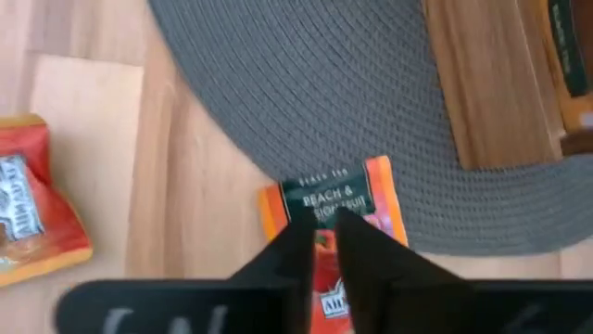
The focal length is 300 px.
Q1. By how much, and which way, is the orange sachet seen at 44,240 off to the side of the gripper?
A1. Left 106mm

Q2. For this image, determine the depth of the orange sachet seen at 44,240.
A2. 111mm

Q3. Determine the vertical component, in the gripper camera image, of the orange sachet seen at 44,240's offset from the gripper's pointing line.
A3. Down 8mm

